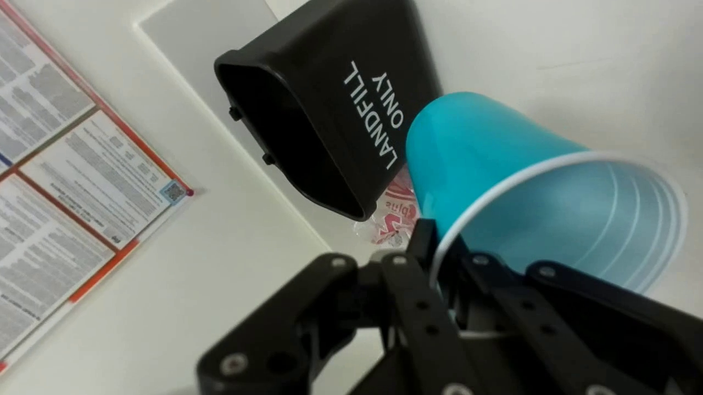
- what's the real distance the spot at (222, 158) to the spot at (439, 144)
- Close to 47.2cm.
- How far back from the lens is the spot at (222, 158)?
- It's about 59.0cm away.
- nearer the camera? the spot at (597, 239) or the spot at (526, 98)
- The spot at (597, 239) is nearer.
- Say the depth of the spot at (16, 348).
- The camera is 45.5cm from the spot at (16, 348).
- depth of the spot at (656, 323)
- Estimated at 9.5cm.
- Quick one: depth of the spot at (439, 144)?
- Roughly 18.1cm from the viewpoint.
- What's the distance between the spot at (656, 323) and the spot at (597, 40)?
- They're about 27.3cm apart.
- Estimate the real-world distance between the spot at (16, 348) and the spot at (597, 239).
- I get 58.2cm.
